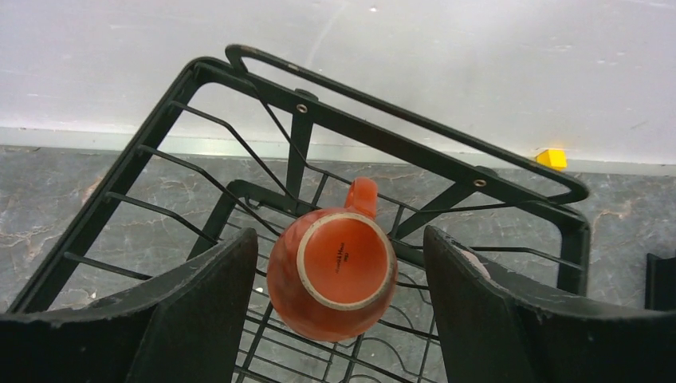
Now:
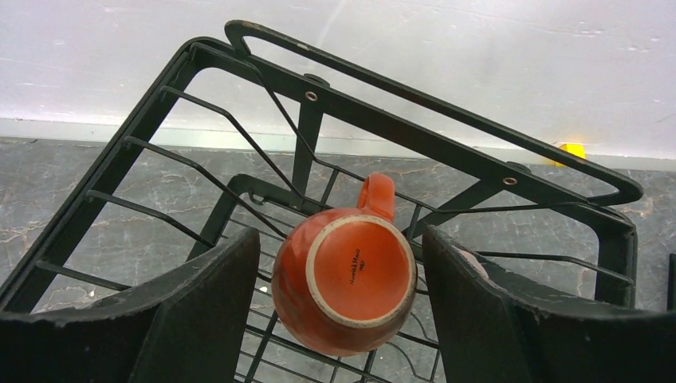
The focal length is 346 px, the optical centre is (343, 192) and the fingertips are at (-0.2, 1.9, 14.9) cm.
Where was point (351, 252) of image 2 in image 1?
[336, 245]
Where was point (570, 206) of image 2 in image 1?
[530, 204]
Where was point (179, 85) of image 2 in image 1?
[184, 99]
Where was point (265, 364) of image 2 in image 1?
[261, 361]
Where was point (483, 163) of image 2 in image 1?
[456, 167]
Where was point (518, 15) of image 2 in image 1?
[495, 32]
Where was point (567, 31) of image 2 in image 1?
[541, 46]
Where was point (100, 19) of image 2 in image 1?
[105, 35]
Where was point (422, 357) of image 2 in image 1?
[411, 353]
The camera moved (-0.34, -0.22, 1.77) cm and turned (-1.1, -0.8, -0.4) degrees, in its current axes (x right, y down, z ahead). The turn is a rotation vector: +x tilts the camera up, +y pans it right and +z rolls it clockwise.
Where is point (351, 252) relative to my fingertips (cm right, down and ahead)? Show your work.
In image 1: (336, 245)
Lens distortion: small
Corrected for the turn = (336, 245) rotated by (1.1, 0.8, 0.4) degrees = (340, 238)
Disparity in y = 238 − 252 = -14 px
Pixels from centre = 238 − 192 = 46 px
Depth = (focal length × move down − pixels from centre × move ahead) ÷ disparity = (346 × (-0.22) − 46 × 1.77) ÷ (-14) = (-76.12 − 81.42) ÷ (-14) = -157.54 ÷ (-14) = 11.3 cm
Right of the camera = (x − centre x) × depth ÷ focal length = (351 − 343) × 11.3 ÷ 346 = 0.3 cm
Down from the camera = (y − centre y) × depth ÷ focal length = (252 − 192) × 11.3 ÷ 346 = 2.0 cm
From the fingertips = (right, down, depth) − fingertips = (0.3, 2.0, 11.3) − (-0.2, 1.9, 14.9) = (0.5, 0.1, -3.6) cm
Between the fingers? no
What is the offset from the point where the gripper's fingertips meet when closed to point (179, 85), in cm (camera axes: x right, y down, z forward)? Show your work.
In image 1: (184, 99)
Lens distortion: small
Corrected for the turn = (184, 99) rotated by (1.1, 0.8, 0.4) degrees = (190, 91)
Disparity in x = 190 − 179 = 11 px
Pixels from centre = 190 − 343 = -153 px
Depth = (focal length × move right − pixels from centre × move ahead) ÷ disparity = (346 × (-0.34) − (-153) × 1.77) ÷ 11 = (-117.64 − (-270.81)) ÷ 11 = 153.17 ÷ 11 = 13.9 cm
Right of the camera = (x − centre x) × depth ÷ focal length = (179 − 343) × 13.9 ÷ 346 = -6.6 cm
Down from the camera = (y − centre y) × depth ÷ focal length = (85 − 192) × 13.9 ÷ 346 = -4.3 cm
From the fingertips = (right, down, depth) − fingertips = (-6.6, -4.3, 13.9) − (-0.2, 1.9, 14.9) = (-6.4, -6.2, -1.0) cm
Between the fingers? no
